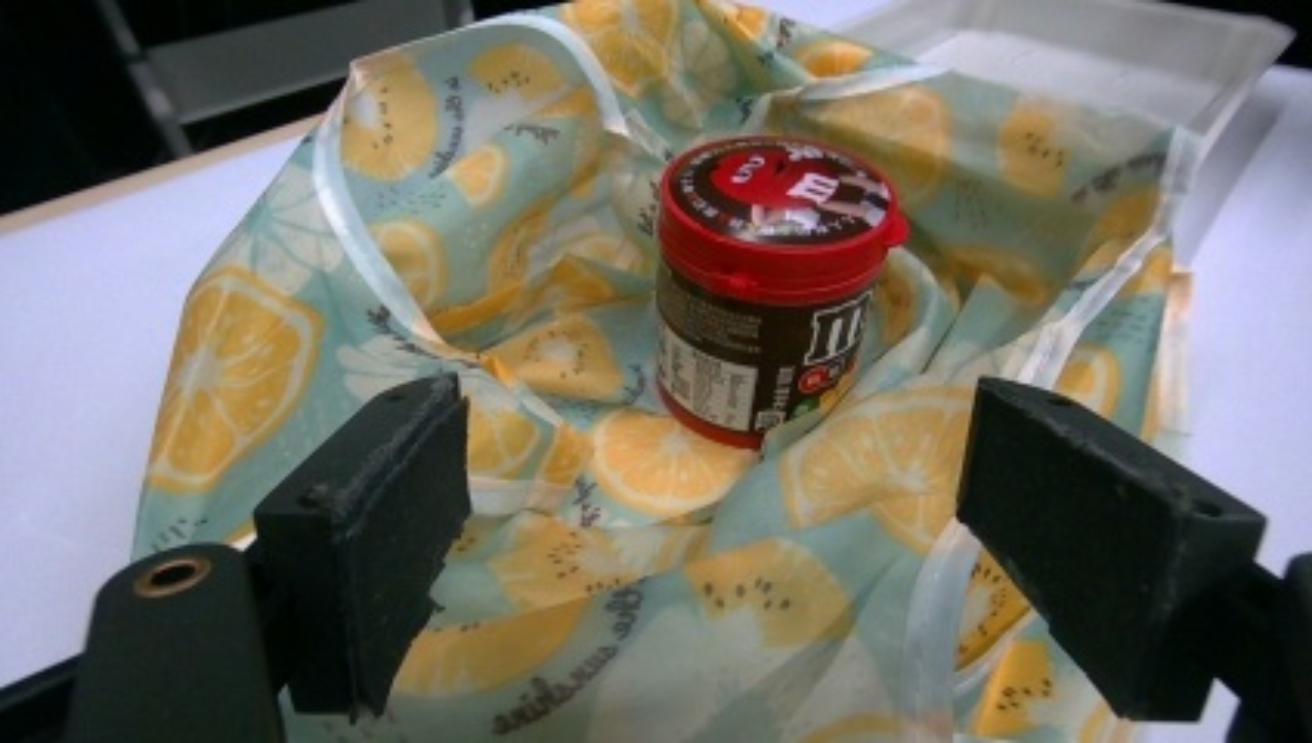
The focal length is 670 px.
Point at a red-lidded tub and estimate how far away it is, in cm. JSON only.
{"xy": [781, 224], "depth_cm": 16.7}
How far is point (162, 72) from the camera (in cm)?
134.3
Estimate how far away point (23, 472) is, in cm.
20.6
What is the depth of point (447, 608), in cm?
11.7
